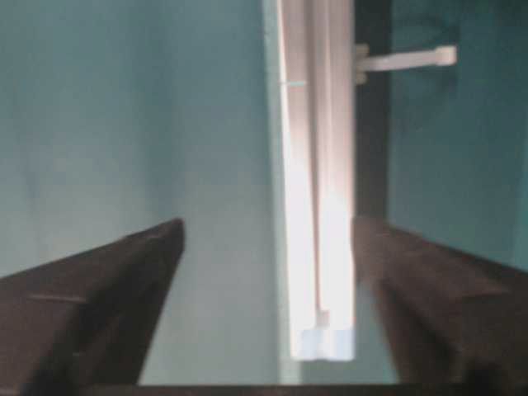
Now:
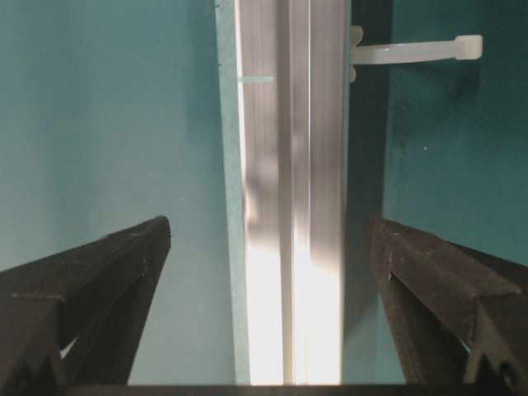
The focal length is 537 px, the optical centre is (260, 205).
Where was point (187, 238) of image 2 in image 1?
[241, 202]
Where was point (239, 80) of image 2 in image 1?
[283, 83]
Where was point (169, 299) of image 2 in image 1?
[227, 249]
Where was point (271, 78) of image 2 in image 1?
[303, 82]
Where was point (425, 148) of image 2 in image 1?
[418, 130]
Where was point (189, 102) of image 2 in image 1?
[243, 100]
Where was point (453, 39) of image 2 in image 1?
[434, 49]
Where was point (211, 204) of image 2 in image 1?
[259, 176]
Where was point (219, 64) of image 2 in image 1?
[268, 73]
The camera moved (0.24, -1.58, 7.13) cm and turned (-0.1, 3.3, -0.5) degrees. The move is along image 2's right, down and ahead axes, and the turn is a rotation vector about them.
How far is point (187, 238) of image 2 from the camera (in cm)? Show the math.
Same point in image 1: (241, 202)
Lens distortion: small
With the camera's turn undone = (241, 202) rotated by (0.1, -3.3, 0.5) degrees = (210, 201)
Disparity in y = 201 - 238 = -37 px
Pixels from centre = 201 - 205 = -4 px
Depth = (focal length * move down - pixels from centre * move ahead) / disparity = (537 * (-1.58) - (-4) * 7.13) / (-37) = (-848.46 - (-28.52)) / (-37) = -819.94 / (-37) = 22.2 cm
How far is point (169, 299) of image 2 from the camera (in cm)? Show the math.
Same point in image 1: (227, 249)
Lens distortion: small
With the camera's turn undone = (227, 249) rotated by (0.1, -3.3, 0.5) degrees = (195, 248)
Disparity in y = 248 - 299 = -51 px
Pixels from centre = 248 - 205 = 43 px
Depth = (focal length * move down - pixels from centre * move ahead) / disparity = (537 * (-1.58) - 43 * 7.13) / (-51) = (-848.46 - 306.59) / (-51) = -1155.05 / (-51) = 22.6 cm
